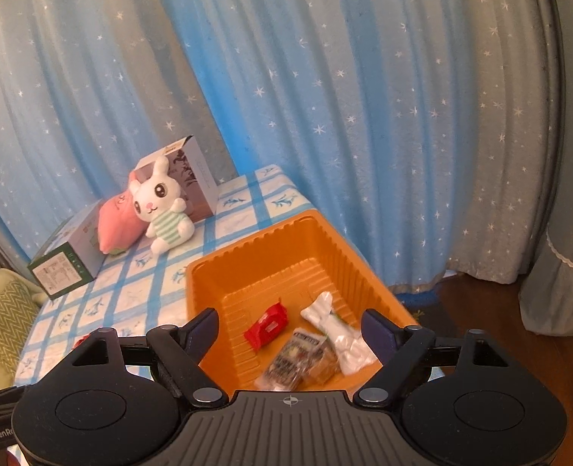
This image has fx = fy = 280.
Between the white packet located at (338,332) and the orange tray located at (230,271), the one lying at greater depth is the orange tray.
Between point (226,405) and the red candy located at (268,326), the one lying at greater depth is the red candy located at (268,326).
Between the printed packet located at (291,360) and point (360,128), the one lying at greater depth is point (360,128).
Between point (228,350) and point (282,10), the one lying at greater depth is point (282,10).
